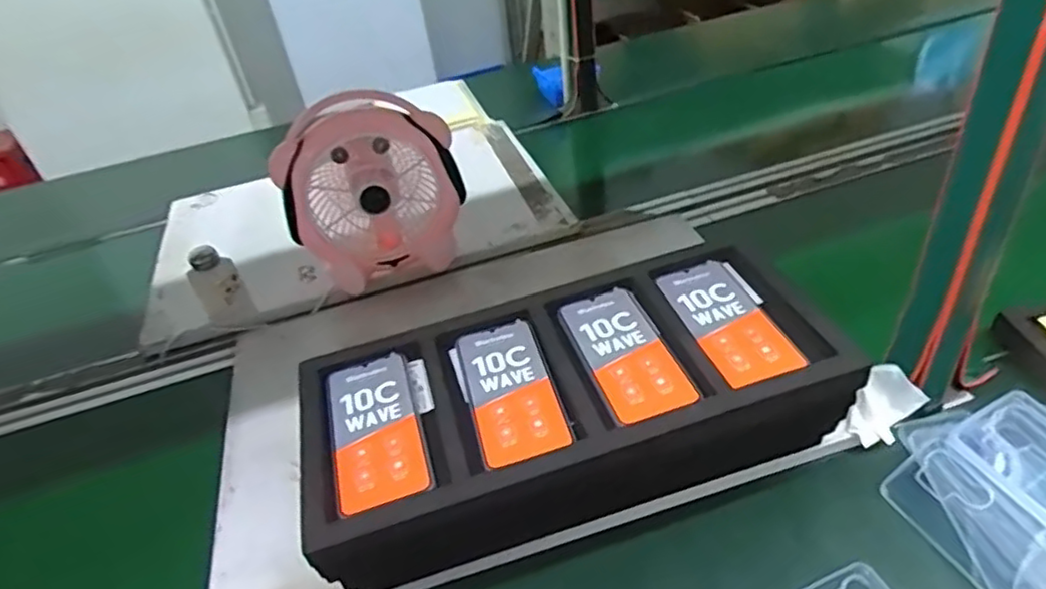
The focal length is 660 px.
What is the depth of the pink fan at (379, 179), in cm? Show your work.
Edges: (359, 89), (359, 294)
Physical span across the view ~ 29.3 cm
Apparent span = 294 - 89 = 205 px
Distance = focal length * physical span / apparent span = 660 * 29.3 / 205 = 94.3 cm
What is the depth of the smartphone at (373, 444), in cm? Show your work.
Edges: (356, 364), (387, 503)
Physical span across the view ~ 12.7 cm
Apparent span = sqrt((387 - 356)**2 + (503 - 364)**2) = 142 px
Distance = focal length * physical span / apparent span = 660 * 12.7 / 142 = 59.0 cm
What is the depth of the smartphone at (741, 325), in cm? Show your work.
Edges: (689, 268), (772, 377)
Physical span across the view ~ 13.3 cm
Apparent span = sqrt((772 - 689)**2 + (377 - 268)**2) = 137 px
Distance = focal length * physical span / apparent span = 660 * 13.3 / 137 = 64.1 cm
